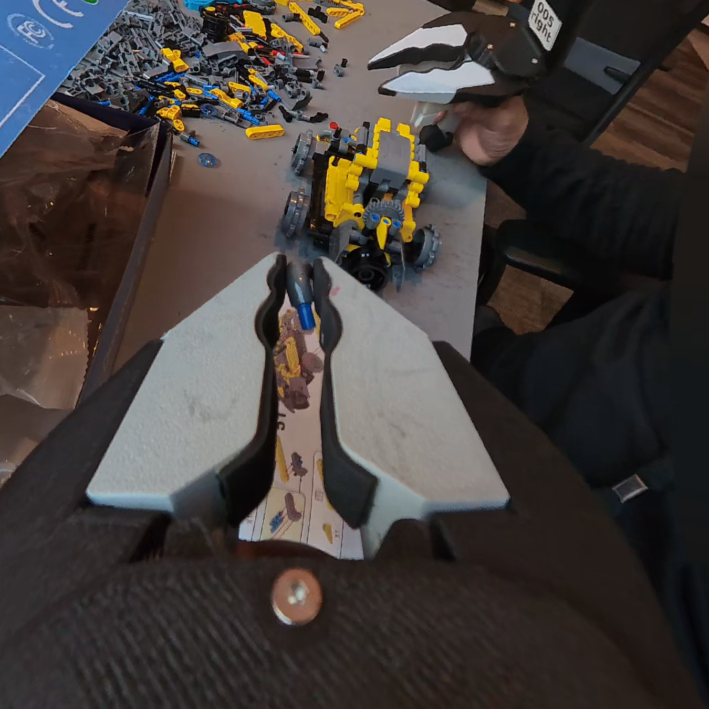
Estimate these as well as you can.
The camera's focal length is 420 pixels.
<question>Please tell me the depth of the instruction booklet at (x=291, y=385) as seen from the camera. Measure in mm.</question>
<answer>271 mm</answer>
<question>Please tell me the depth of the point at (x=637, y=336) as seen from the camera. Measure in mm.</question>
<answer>345 mm</answer>
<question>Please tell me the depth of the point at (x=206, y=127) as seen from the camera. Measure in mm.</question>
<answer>357 mm</answer>
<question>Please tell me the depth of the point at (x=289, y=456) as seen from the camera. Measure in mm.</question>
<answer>244 mm</answer>
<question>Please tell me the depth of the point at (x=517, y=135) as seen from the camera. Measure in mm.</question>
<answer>412 mm</answer>
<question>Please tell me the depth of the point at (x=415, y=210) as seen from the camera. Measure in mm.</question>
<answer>407 mm</answer>
